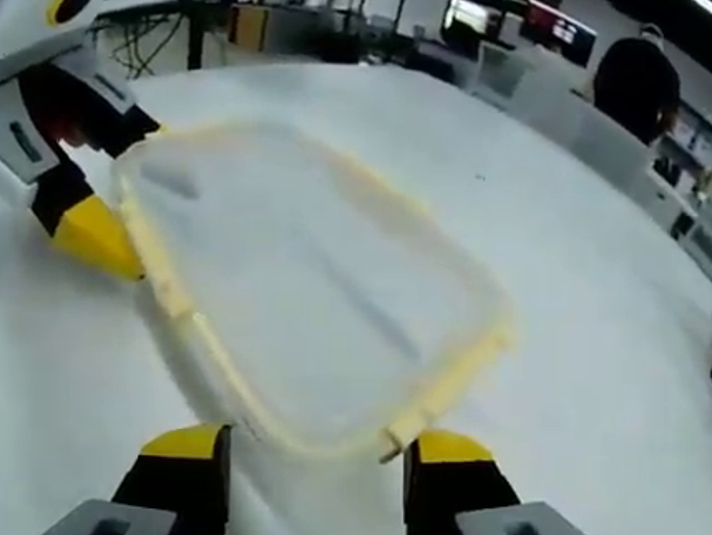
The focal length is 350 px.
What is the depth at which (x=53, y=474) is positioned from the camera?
0.085 metres

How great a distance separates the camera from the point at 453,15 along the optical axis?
3832 millimetres

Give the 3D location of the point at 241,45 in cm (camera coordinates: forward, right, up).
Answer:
(413.9, -153.9, 321.9)

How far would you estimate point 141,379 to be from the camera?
133 mm

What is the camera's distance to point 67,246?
0.119 meters

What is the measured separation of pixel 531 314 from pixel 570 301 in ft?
0.206

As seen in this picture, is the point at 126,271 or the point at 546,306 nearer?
the point at 126,271

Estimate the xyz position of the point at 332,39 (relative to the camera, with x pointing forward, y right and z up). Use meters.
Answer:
(4.289, -0.233, 3.283)

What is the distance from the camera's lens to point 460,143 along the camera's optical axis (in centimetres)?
48.8

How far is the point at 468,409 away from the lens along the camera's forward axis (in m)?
0.169

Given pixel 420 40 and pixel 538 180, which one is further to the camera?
pixel 420 40

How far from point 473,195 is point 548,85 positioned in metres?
0.780

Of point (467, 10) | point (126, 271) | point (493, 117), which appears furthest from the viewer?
point (467, 10)

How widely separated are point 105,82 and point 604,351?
0.398 meters

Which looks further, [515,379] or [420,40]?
[420,40]

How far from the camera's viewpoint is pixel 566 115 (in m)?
0.803

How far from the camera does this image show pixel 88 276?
163 mm

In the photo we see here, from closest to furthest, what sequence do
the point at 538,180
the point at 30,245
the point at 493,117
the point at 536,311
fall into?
the point at 30,245 → the point at 536,311 → the point at 538,180 → the point at 493,117

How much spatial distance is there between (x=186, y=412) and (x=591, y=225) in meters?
0.522

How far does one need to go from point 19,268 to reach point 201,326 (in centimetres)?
16.6

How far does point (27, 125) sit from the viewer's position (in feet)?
0.313

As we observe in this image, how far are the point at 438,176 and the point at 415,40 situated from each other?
5.029 meters

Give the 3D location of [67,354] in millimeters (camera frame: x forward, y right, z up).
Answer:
(126, -141, -43)
